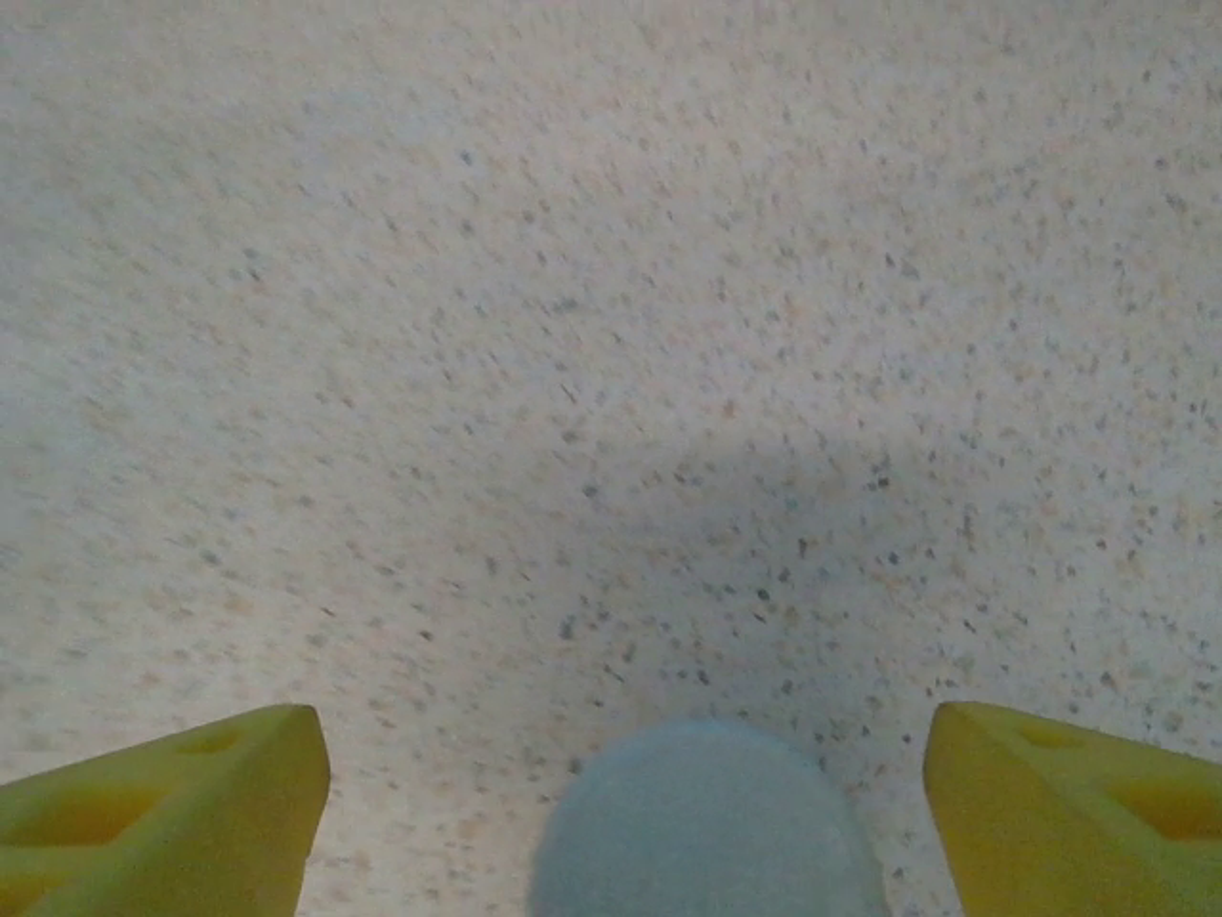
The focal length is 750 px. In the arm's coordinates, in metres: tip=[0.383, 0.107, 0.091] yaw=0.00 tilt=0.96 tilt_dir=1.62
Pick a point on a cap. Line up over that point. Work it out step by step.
Cap: at (703, 824)
Going straight down, the gripper lands at: (624, 744)
Gap right in the image ≈ 0.009 m
Gap up in the image ≈ -0.010 m
Image right, in the arm's axes = (cos(yaw), sin(yaw)) = (cos(0.00), sin(0.00)) = (1.000, 0.000)
Image up, in the arm's axes = (-sin(yaw), cos(yaw)) = (0.000, 1.000)
Move = gap right × image right + gap up × image up = 0.009 × (1.000, 0.000) + (-0.010) × (0.000, 1.000) = (0.009, -0.010) m
New position = tip + move = (0.383, 0.107) + (0.009, -0.010) = (0.392, 0.097) m
Length of the move = √(0.009² + (-0.010)²) = 0.013 m
Lined up to begin with (within 0.02 m)? 0.013 < 0.02, so yes
